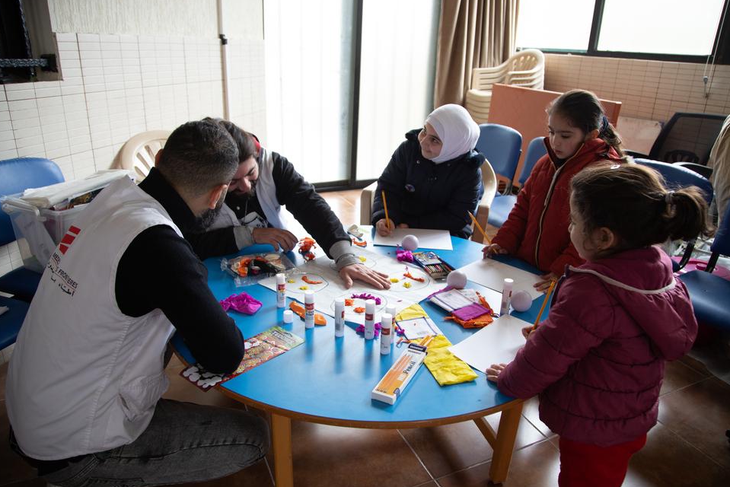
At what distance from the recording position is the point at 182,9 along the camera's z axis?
2.90 m

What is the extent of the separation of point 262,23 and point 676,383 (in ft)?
11.3

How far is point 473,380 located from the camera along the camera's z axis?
1230 mm

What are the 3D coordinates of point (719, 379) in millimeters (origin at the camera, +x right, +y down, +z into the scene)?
(1672, 640, 2348)

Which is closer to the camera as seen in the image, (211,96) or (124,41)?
(124,41)

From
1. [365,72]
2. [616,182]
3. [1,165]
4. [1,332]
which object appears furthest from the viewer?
[365,72]

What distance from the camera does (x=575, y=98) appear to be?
5.89 ft

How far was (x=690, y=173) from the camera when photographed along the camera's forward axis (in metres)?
2.49

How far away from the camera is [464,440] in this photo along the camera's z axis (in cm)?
192

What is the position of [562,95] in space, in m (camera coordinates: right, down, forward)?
(0.75, -0.56, 1.89)

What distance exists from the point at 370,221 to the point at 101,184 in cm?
126

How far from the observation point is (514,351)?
1338 millimetres

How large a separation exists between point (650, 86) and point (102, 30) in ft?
13.8

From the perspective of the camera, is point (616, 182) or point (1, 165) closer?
point (616, 182)

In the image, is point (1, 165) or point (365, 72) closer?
point (1, 165)

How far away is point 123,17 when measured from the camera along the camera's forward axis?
2.55m

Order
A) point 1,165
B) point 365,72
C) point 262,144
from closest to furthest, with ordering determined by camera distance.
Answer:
point 1,165 → point 262,144 → point 365,72

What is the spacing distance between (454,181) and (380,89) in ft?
9.04

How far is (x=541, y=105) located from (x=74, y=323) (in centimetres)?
390

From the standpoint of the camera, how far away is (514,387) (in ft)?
3.82

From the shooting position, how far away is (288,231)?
194 centimetres

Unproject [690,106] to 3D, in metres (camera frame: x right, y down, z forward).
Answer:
(2.67, -1.12, 4.08)

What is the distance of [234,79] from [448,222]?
1988mm
